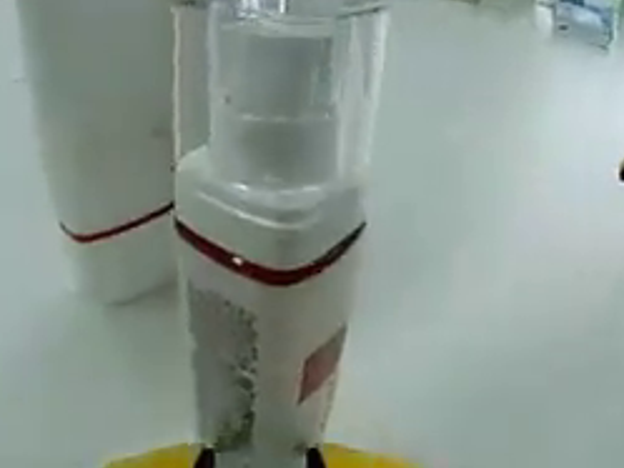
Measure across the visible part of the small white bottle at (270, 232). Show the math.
Actual span: about 3.1 cm
Opposite edges: (176, 223), (361, 242)
Apparent span = sqrt((361 - 176)^2 + (242 - 223)^2) = 186 px
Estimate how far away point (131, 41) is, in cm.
14.9
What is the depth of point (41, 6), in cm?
13.0
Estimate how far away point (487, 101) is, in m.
0.392
